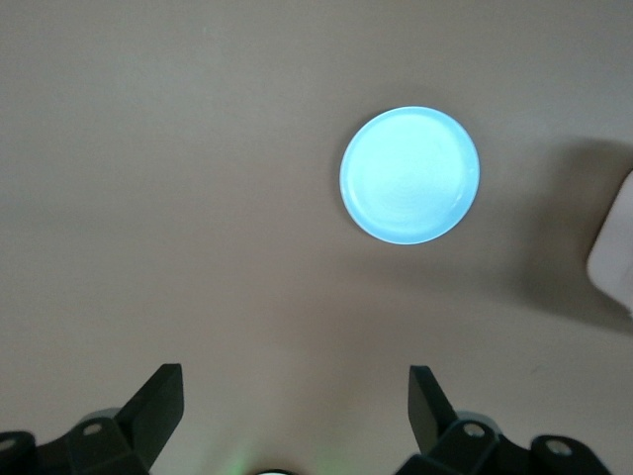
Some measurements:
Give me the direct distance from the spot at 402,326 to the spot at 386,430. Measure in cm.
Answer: It's about 19.6 centimeters.
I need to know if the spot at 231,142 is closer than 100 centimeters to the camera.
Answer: yes
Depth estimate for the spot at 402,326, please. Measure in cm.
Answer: It's roughly 59.5 centimeters from the lens.
